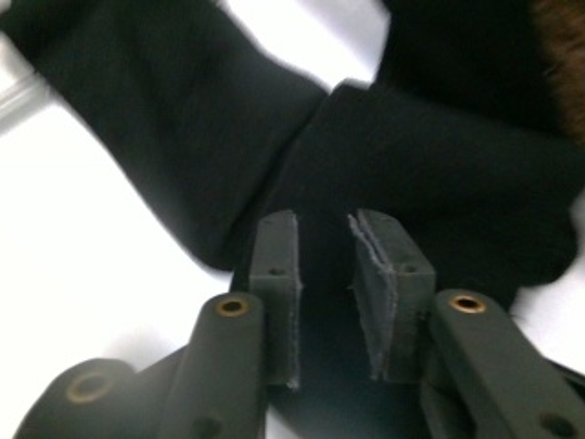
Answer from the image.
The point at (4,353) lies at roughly 13.2 cm from the camera.
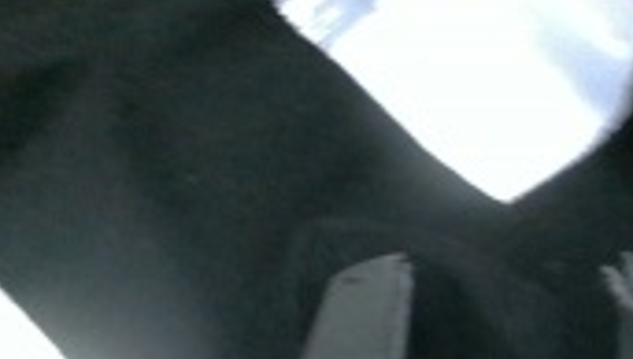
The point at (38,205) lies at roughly 16.7 cm from the camera.
